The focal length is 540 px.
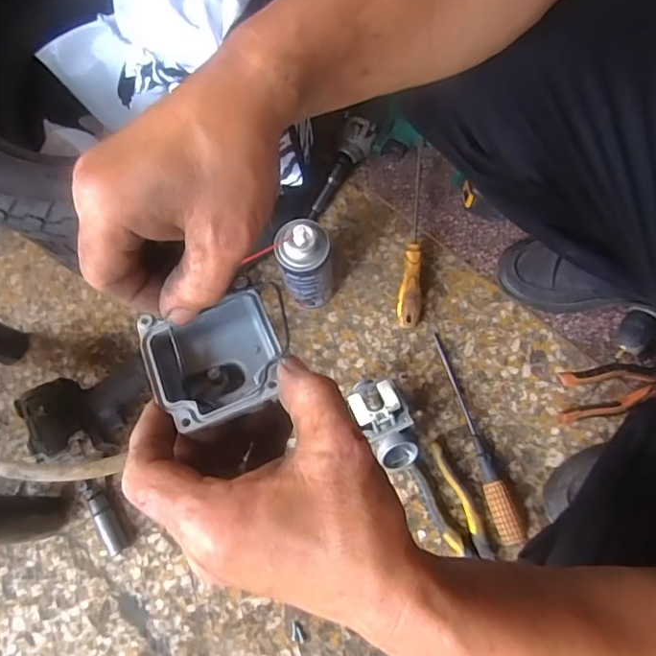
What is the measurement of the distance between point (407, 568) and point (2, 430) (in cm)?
61.7

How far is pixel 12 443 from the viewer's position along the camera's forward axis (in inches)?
25.71

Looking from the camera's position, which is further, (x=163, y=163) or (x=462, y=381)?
(x=462, y=381)

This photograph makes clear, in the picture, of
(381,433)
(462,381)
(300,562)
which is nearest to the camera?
(300,562)

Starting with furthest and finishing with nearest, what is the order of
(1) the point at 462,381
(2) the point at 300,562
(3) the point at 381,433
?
(1) the point at 462,381, (3) the point at 381,433, (2) the point at 300,562

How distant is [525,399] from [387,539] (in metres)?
0.497

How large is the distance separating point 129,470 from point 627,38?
411mm

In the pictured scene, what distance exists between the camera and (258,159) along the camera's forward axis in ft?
0.739

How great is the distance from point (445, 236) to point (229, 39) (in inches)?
20.40

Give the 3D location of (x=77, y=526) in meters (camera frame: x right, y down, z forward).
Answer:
(-0.296, 0.234, 0.637)

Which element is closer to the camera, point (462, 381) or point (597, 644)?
point (597, 644)

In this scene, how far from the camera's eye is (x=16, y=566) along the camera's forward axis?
624 millimetres

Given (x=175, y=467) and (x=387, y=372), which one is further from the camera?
(x=387, y=372)

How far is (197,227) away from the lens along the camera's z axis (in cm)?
22.4

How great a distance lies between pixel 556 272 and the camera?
0.635 metres

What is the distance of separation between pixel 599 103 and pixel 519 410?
376mm

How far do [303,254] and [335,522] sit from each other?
0.375 metres

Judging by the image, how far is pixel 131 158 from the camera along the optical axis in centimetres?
21.4

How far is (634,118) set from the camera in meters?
0.382

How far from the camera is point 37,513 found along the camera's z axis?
0.590m

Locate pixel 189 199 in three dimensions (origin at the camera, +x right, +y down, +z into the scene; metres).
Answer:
(-0.056, -0.051, 0.217)

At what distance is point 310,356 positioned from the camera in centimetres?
67.9

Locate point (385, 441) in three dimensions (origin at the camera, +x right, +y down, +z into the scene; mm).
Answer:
(60, 119, 566)
